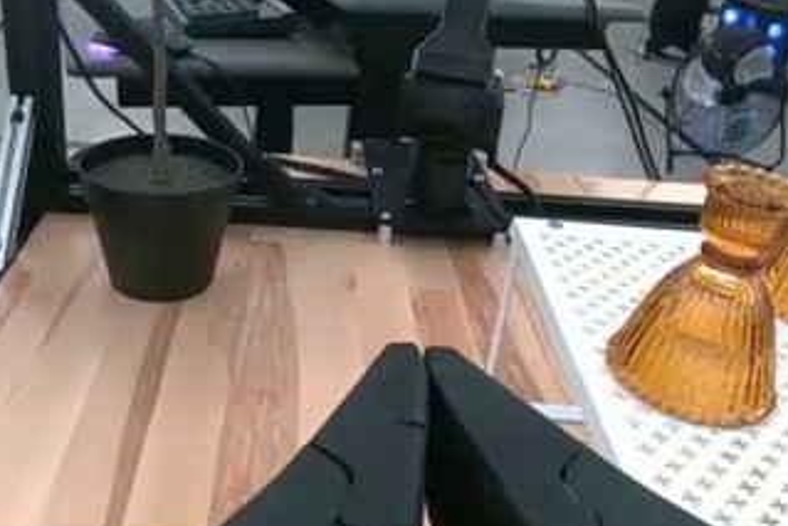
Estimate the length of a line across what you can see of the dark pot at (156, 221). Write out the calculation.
Real size ~ 9.6 cm
Opposite edges: (95, 218), (228, 218)
Size in pixels = 228 - 95 = 133 px
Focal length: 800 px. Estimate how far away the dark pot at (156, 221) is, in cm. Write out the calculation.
Depth = focal length * real size / size in pixels = 800 * 9.6 / 133 = 57.7 cm
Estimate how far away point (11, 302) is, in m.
0.589
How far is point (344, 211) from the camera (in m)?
0.735
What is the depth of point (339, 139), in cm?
107.3
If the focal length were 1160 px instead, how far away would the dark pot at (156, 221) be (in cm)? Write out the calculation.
Depth = focal length * real size / size in pixels = 1160 * 9.6 / 133 = 83.7 cm
